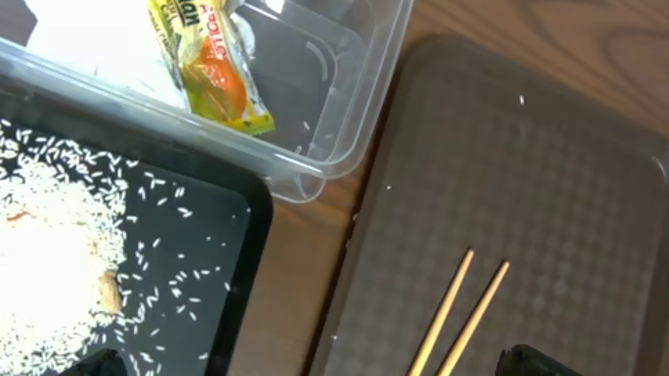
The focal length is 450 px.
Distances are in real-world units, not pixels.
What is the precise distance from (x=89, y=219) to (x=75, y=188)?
2.2 centimetres

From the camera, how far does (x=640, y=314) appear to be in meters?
0.40

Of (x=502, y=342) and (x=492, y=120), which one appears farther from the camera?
(x=492, y=120)

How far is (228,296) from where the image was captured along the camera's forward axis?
0.30 metres

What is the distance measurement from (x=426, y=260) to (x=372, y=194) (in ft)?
0.22

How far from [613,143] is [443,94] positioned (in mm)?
172

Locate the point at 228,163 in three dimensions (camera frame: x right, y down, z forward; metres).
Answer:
(-0.072, -0.016, 0.303)

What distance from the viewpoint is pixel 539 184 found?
390mm

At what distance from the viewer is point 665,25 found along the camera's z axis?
0.46 metres

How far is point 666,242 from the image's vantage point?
1.378ft

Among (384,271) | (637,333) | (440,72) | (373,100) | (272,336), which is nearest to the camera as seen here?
(373,100)

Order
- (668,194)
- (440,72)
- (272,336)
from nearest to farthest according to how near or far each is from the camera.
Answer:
(272,336) < (440,72) < (668,194)

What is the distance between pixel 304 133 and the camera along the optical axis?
333mm

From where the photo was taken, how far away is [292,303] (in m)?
0.32

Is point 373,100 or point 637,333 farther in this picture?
point 637,333

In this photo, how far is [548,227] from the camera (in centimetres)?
38.7

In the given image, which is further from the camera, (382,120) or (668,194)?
(668,194)

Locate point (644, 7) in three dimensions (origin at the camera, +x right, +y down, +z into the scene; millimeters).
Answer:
(295, -171, 451)

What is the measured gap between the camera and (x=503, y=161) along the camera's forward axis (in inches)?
15.04

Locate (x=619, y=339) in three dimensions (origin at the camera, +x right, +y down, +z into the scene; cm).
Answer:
(24.7, 13.2, 39.3)

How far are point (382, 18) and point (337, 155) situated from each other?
0.10 m

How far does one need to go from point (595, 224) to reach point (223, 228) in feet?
1.04

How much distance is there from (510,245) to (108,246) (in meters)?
0.31
